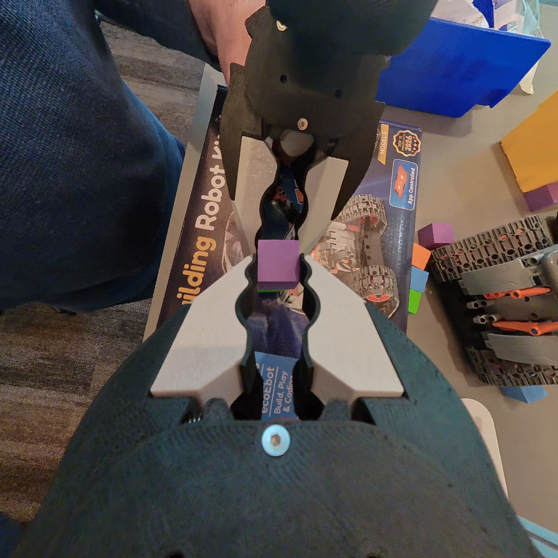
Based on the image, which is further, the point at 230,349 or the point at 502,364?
the point at 502,364

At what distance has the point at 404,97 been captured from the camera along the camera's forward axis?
304mm

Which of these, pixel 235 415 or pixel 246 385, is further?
pixel 235 415

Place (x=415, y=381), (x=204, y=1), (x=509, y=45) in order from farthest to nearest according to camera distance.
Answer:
(x=509, y=45) → (x=204, y=1) → (x=415, y=381)

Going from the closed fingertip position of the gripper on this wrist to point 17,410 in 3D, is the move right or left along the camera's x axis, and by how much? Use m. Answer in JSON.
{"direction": "left", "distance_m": 1.301}

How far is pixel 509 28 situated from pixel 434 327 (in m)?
0.37

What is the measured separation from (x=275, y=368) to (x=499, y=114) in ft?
1.52

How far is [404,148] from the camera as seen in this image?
0.24m

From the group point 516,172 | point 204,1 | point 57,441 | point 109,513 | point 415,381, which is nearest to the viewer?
point 109,513

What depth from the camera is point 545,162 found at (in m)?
0.28

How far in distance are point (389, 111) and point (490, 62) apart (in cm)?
10.3

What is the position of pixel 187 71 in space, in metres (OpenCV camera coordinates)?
(-0.580, -1.321, 1.490)

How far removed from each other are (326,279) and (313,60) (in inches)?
4.46

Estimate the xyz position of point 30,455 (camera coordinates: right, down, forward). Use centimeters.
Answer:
(-121.3, 86.2, 114.3)

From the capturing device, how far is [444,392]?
0.06 m

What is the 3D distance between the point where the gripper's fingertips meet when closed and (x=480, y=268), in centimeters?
22.3

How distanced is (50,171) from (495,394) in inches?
18.95

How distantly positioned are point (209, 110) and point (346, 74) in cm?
24.7

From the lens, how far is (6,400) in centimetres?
116.8

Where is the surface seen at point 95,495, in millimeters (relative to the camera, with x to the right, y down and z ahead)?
(-33, 39, 42)

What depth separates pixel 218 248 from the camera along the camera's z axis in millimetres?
216

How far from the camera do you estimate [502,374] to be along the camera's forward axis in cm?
23.6

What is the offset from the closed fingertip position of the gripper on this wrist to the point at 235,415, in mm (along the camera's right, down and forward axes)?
(-36, 128, 40)

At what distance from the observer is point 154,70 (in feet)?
4.83

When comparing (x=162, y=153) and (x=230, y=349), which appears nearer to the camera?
(x=230, y=349)

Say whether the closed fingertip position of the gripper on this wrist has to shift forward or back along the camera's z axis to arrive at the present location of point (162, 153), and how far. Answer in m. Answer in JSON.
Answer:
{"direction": "forward", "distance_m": 0.182}

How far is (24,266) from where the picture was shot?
18.2cm
